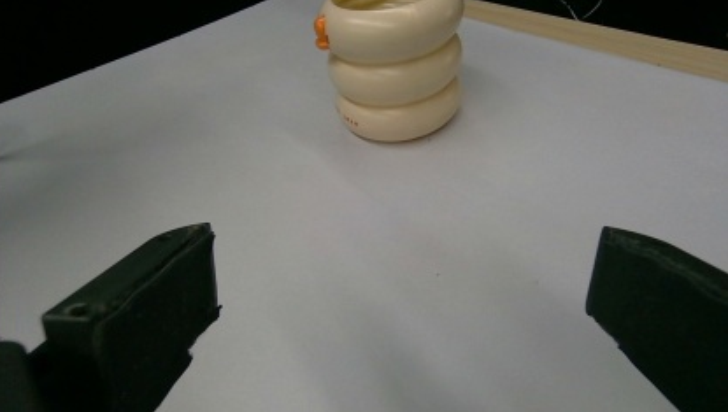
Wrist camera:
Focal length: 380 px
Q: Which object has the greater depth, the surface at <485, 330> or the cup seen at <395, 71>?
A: The cup seen at <395, 71>
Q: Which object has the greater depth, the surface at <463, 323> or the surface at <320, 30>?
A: The surface at <320, 30>
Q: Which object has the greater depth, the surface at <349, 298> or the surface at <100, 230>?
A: The surface at <100, 230>
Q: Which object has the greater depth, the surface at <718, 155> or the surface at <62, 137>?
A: The surface at <62, 137>
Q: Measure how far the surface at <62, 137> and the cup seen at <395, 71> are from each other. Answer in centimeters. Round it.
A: About 37 cm
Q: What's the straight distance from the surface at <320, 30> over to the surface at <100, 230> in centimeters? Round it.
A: About 22 cm
